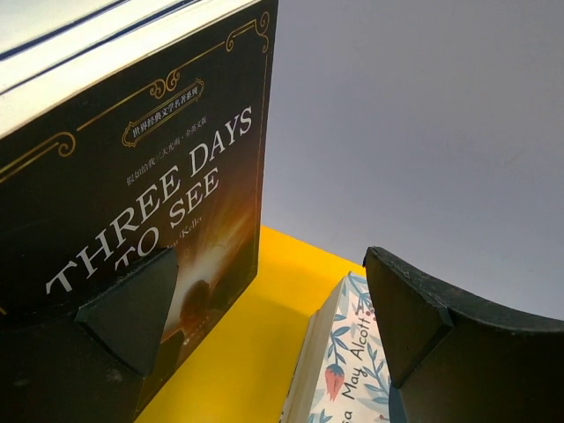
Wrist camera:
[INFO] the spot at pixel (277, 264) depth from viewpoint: 30.2 centimeters.
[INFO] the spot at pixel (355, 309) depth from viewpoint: 20.8 centimeters.
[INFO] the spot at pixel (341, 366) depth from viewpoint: 18.8 centimeters.
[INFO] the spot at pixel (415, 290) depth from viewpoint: 9.5 centimeters.
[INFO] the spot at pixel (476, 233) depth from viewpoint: 49.4 centimeters.
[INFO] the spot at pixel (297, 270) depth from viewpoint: 30.3 centimeters.
